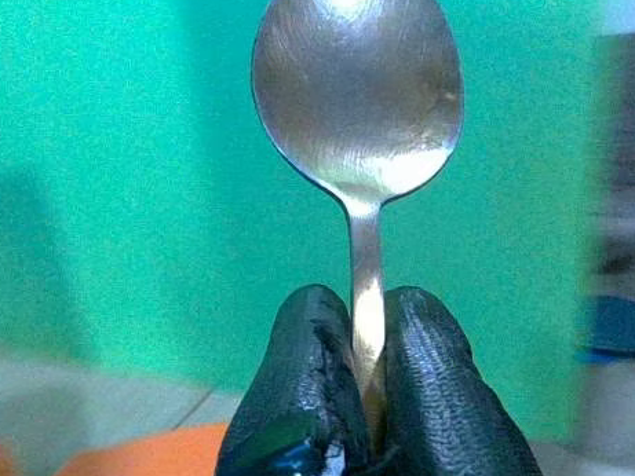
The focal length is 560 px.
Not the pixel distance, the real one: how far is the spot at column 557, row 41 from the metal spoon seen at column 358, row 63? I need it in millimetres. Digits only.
206
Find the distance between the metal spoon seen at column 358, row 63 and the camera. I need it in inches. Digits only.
4.6
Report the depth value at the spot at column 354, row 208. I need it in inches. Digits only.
4.4
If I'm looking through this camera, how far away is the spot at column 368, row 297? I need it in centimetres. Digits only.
9.8
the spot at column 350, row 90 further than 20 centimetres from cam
No
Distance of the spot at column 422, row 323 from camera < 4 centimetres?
No
